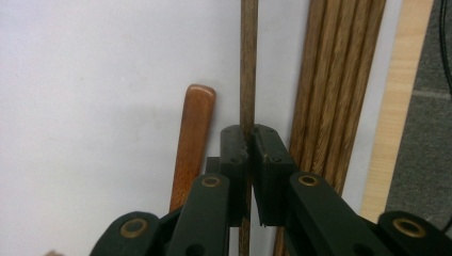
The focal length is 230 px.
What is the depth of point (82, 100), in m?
0.132
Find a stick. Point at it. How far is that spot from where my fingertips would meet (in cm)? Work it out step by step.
Where the fingertips would meet: pixel (244, 142), depth ≈ 11.2 cm
Stick: pixel (199, 95), depth ≈ 12.0 cm
Forward = object depth − fingertip depth = 12.0 − 11.2 = 0.8 cm
Right of the fingertips ≈ -2.2 cm
Down from the fingertips ≈ -2.4 cm
Straight-line distance = √(forward² + right² + down²) = √(0.8² + (-2.2)² + (-2.4)²) = 3.4 cm
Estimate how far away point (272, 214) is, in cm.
7.9
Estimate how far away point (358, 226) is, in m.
0.052
